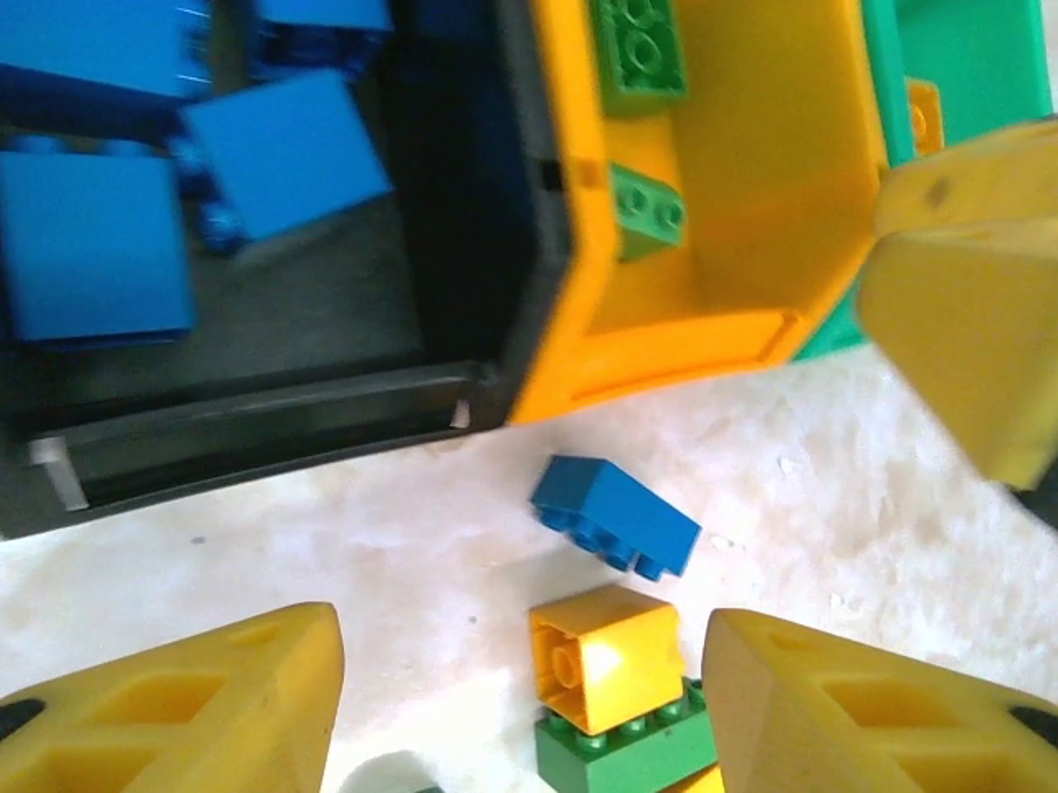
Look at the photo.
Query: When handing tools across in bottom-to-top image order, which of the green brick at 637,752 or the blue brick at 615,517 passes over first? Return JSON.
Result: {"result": "the green brick"}
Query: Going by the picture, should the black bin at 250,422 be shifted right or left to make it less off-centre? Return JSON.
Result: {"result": "right"}
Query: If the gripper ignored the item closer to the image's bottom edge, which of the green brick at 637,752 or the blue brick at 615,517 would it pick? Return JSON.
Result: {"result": "the blue brick"}
